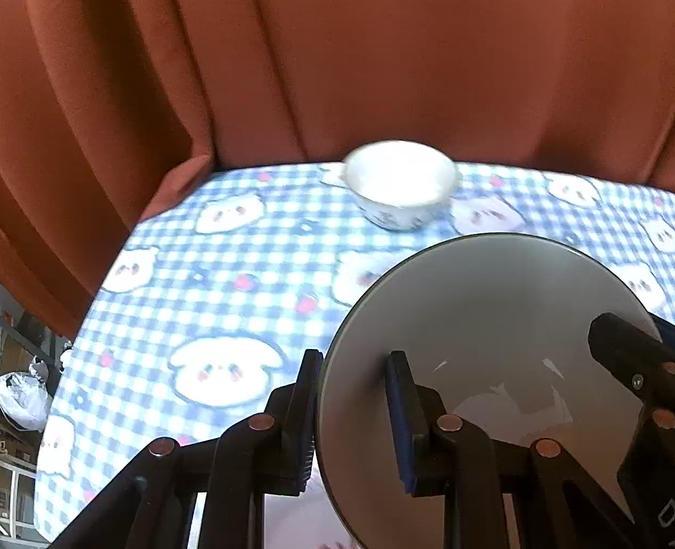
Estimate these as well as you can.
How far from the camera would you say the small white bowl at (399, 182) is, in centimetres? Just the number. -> 38.6
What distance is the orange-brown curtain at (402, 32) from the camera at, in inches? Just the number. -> 11.9
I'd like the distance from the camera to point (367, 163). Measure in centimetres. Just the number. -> 37.2
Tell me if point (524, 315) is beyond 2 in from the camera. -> yep
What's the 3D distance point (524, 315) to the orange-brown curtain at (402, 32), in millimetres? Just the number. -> 349
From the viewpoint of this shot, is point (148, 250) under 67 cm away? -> yep
